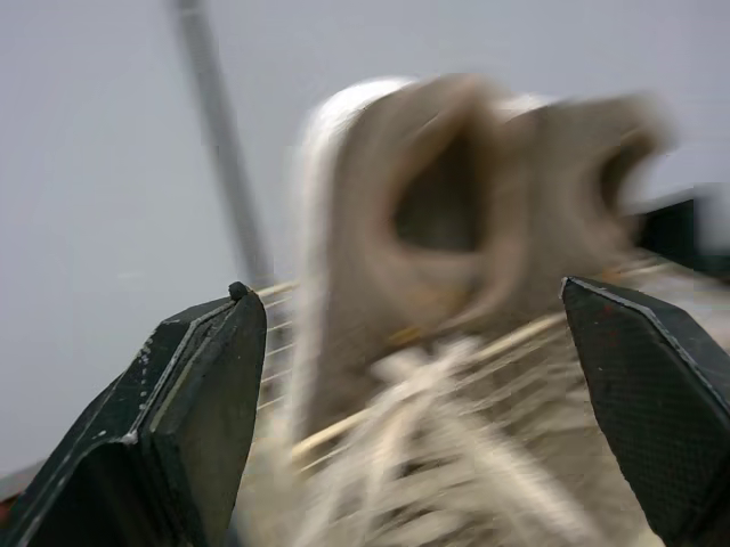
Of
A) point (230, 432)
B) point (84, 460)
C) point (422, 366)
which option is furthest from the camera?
point (422, 366)

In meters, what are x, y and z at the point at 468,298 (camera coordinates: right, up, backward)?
(0.041, -0.012, -0.183)

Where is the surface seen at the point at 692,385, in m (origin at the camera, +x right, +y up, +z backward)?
(0.045, -0.016, -0.061)

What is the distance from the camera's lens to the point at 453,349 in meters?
0.176

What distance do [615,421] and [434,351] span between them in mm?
93

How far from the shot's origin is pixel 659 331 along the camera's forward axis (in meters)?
0.069

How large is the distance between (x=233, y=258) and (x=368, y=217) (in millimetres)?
501

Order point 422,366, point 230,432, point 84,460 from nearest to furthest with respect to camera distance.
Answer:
point 84,460 → point 230,432 → point 422,366

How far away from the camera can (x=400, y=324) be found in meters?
0.167

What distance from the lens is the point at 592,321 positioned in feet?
0.295

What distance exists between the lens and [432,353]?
172 mm

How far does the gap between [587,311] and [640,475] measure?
0.032 m

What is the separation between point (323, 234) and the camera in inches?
6.34

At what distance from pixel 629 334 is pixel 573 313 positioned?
0.075 ft

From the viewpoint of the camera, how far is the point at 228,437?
73 mm

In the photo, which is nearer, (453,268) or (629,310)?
(629,310)

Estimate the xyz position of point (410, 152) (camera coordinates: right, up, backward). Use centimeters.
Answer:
(1.6, 4.3, -16.4)

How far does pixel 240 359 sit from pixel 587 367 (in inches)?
2.74

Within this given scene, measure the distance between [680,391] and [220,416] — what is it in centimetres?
6.9

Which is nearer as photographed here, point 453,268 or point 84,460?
point 84,460

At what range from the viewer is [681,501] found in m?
0.064

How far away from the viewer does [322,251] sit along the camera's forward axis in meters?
0.162
